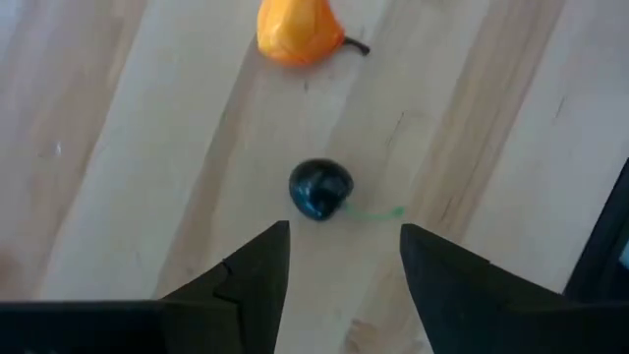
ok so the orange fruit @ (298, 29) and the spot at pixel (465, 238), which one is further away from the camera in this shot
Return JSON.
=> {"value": "spot at pixel (465, 238)"}
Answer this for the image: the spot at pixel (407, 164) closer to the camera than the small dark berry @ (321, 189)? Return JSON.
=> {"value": false}
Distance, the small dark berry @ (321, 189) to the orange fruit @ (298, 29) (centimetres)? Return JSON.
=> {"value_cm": 6}
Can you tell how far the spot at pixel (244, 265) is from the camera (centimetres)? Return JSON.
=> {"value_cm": 7}
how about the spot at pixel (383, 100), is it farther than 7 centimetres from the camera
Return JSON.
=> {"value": true}
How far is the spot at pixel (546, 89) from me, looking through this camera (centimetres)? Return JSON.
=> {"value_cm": 15}
